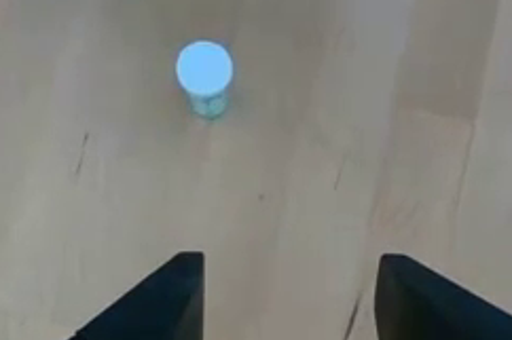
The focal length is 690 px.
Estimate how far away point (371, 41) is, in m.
0.390
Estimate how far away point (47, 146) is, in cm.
38.3
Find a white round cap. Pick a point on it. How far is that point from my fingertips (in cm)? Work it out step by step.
Where the fingertips would meet: pixel (293, 292), depth ≈ 11.0 cm
White round cap: pixel (204, 60), depth ≈ 32.7 cm
Forward = object depth - fingertip depth = 32.7 - 11.0 = 21.7 cm
Right of the fingertips ≈ -2.2 cm
Down from the fingertips ≈ -7.3 cm
Distance = √(forward² + right² + down²) = √(21.7² + (-2.2)² + (-7.3)²) = 23.0 cm
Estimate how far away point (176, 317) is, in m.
0.080
